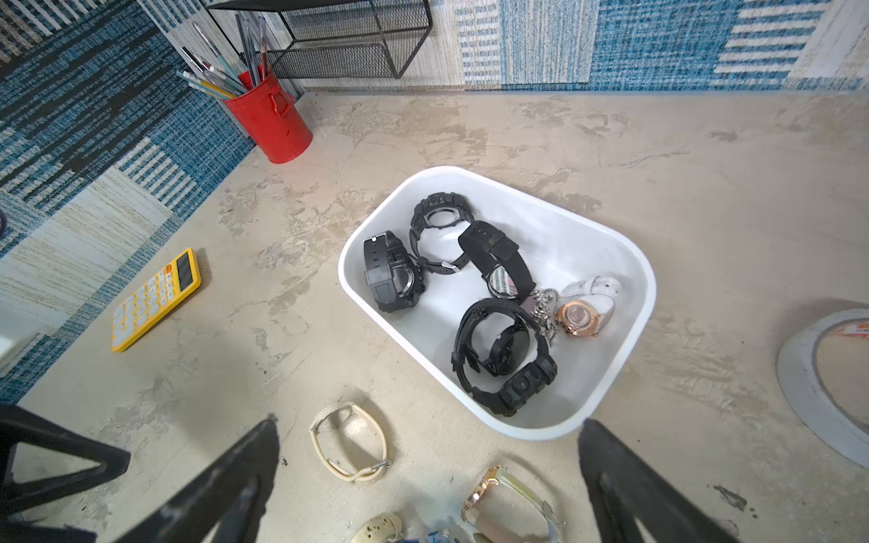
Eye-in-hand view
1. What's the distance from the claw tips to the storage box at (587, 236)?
0.219 m
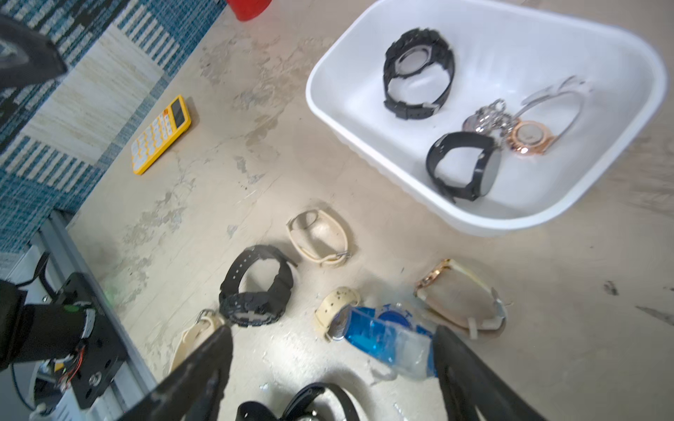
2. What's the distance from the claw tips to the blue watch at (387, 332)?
0.059 m
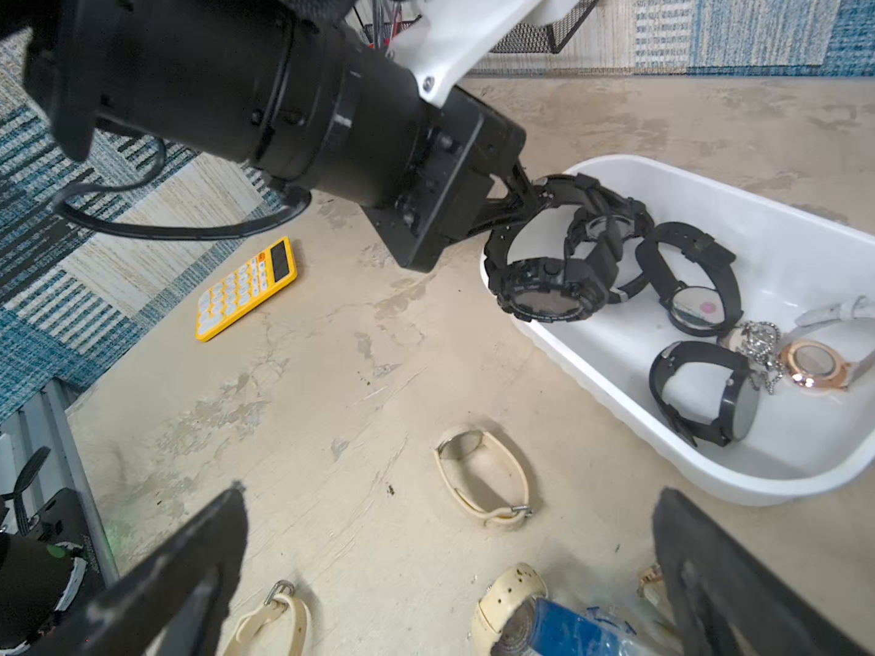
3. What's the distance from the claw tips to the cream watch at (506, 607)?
0.145 m
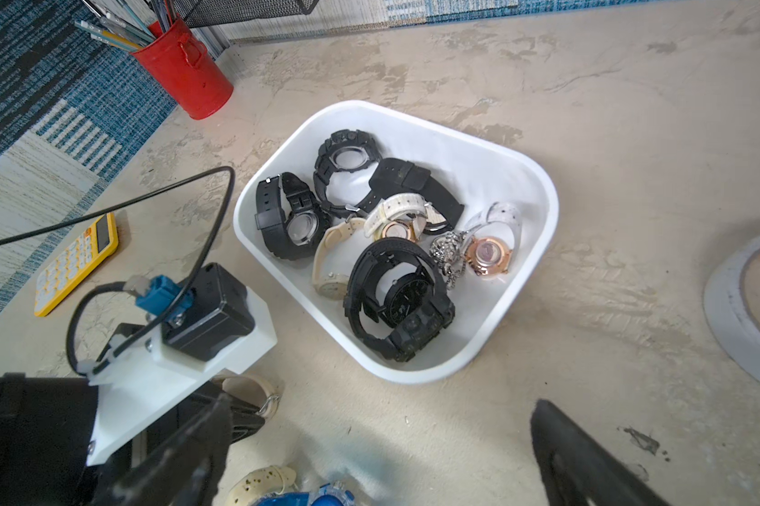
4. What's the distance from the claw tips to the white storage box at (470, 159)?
0.198 m
